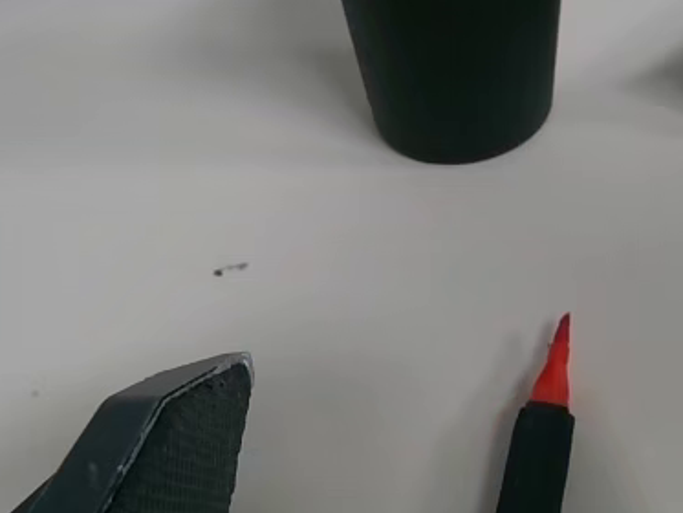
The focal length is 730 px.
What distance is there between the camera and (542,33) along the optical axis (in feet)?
0.70

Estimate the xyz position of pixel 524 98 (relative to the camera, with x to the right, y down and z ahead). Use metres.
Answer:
(0.057, -0.049, 0.222)

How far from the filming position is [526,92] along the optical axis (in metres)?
0.22

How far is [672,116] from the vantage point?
232 mm

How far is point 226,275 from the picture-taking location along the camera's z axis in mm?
218

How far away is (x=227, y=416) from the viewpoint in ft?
0.32

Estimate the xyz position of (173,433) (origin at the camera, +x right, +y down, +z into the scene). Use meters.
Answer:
(-0.018, 0.019, 0.078)

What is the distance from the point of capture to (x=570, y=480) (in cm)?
15.3

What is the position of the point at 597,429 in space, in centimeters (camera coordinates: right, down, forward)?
(5.9, 4.0, 15.9)

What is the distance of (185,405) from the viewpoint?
82mm

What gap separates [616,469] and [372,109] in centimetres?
14.1

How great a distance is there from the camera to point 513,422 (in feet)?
0.54

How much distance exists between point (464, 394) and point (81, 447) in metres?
0.12

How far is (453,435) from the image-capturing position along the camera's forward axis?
0.17 m
